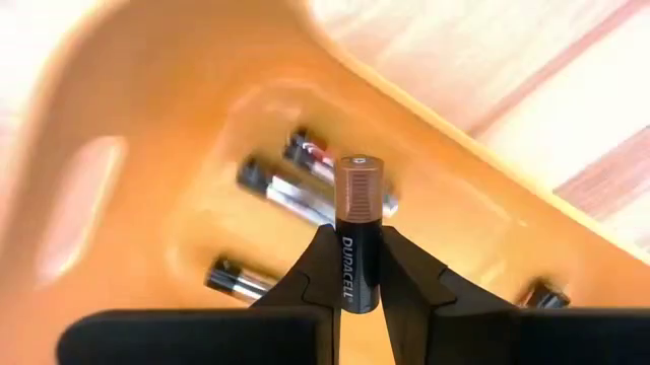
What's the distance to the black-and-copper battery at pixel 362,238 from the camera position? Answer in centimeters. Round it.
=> 9
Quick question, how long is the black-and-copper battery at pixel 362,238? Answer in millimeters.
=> 45
